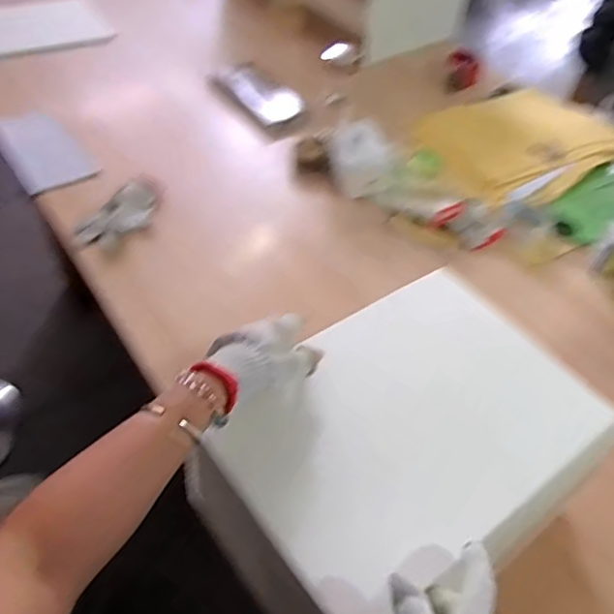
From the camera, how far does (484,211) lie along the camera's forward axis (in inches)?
41.11

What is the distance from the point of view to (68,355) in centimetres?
167.9

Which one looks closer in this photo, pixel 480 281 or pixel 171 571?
pixel 480 281

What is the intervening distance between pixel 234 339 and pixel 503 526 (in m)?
0.291

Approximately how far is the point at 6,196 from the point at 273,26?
1.192 meters

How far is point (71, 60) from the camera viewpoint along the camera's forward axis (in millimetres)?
1372

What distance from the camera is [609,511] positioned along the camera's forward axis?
2.523ft

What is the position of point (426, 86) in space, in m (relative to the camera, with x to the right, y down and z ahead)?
(0.290, -0.535, 1.378)

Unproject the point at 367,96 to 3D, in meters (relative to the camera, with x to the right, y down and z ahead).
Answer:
(0.131, -0.455, 1.227)

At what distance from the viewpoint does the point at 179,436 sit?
0.469 metres

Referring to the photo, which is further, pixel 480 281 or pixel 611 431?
pixel 480 281

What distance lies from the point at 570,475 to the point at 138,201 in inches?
31.25

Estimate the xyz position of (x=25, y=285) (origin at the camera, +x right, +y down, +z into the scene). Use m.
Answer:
(-1.011, -0.078, 2.040)

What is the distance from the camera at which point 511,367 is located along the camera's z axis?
0.635m

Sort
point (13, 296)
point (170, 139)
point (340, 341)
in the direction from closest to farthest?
point (340, 341), point (170, 139), point (13, 296)

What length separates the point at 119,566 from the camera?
3.785 ft

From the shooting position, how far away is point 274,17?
5.222 feet

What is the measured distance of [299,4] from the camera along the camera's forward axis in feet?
5.038

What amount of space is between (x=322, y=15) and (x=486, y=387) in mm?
1225

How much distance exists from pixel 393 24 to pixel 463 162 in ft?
1.601

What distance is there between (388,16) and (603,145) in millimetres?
586

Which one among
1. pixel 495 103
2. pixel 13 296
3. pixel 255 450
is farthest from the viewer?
pixel 13 296

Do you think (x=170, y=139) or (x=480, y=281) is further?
(x=170, y=139)
